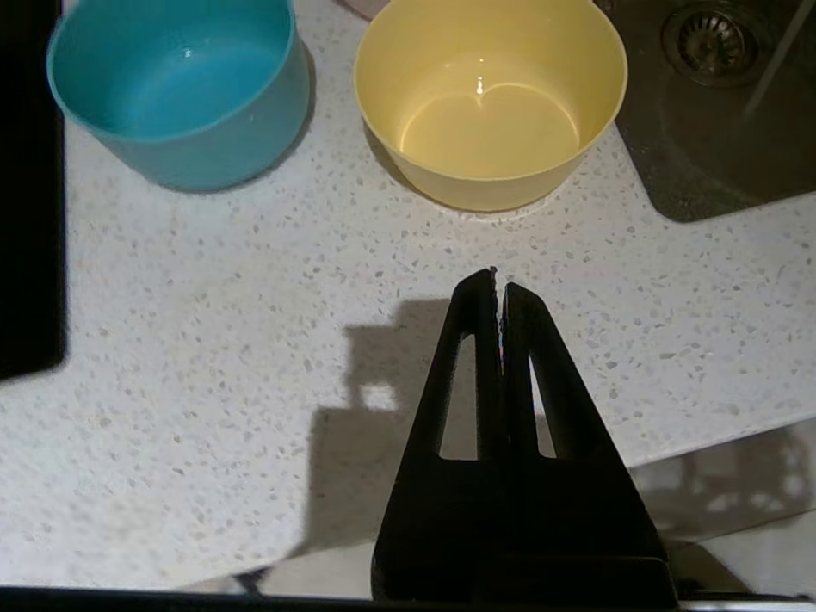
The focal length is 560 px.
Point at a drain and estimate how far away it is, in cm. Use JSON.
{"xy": [710, 33], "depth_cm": 31.5}
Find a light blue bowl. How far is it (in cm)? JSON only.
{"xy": [179, 76], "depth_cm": 31.5}
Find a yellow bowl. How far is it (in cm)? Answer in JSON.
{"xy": [492, 76], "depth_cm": 31.0}
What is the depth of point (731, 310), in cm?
26.2
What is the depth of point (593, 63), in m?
0.27
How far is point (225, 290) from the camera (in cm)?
28.2
